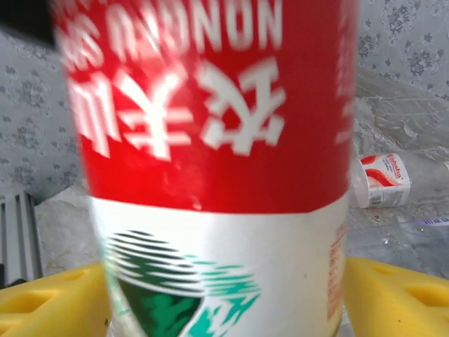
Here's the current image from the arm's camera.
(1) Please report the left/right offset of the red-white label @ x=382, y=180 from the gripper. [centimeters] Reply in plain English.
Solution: To be in line with the red-white label @ x=382, y=180, the fingertips should slide 19.1 centimeters to the right.
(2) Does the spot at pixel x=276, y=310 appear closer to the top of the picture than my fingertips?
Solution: No.
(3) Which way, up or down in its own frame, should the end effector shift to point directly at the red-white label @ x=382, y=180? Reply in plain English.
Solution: In the tool frame, the vertical direction toward the red-white label @ x=382, y=180 is down.
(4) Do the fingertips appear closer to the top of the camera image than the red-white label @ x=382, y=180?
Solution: No.
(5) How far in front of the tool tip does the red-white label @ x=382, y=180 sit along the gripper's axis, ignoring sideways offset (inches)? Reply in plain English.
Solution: The along-axis distance from the fingertips to the red-white label @ x=382, y=180 works out to 8.8 inches.
